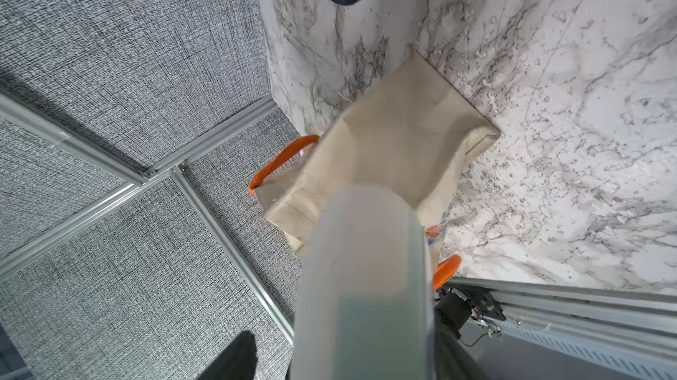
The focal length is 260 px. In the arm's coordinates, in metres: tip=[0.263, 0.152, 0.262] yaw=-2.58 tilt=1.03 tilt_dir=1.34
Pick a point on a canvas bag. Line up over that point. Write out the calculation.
Canvas bag: pixel (402, 143)
Spot straight below the gripper: (650, 41)
Offset right in the picture ≈ -0.107 m
Offset up in the picture ≈ -0.129 m
Picture right, in the arm's axes = (cos(yaw), sin(yaw)) = (cos(-2.58), sin(-2.58)) = (-0.846, -0.533)
Picture up, in the arm's axes = (-sin(yaw), cos(yaw)) = (0.533, -0.846)
Move = offset right * picture right + offset up * picture up = -0.107 * (-0.846, -0.533) + (-0.129) * (0.533, -0.846) = (0.022, 0.166) m
New position = tip + move = (0.263, 0.152) + (0.022, 0.166) = (0.285, 0.318) m
Length of the move = sqrt(0.022^2 + 0.166^2) = 0.167 m
Lined up to begin with (within 0.02 m)? 0.167 >= 0.02, so no
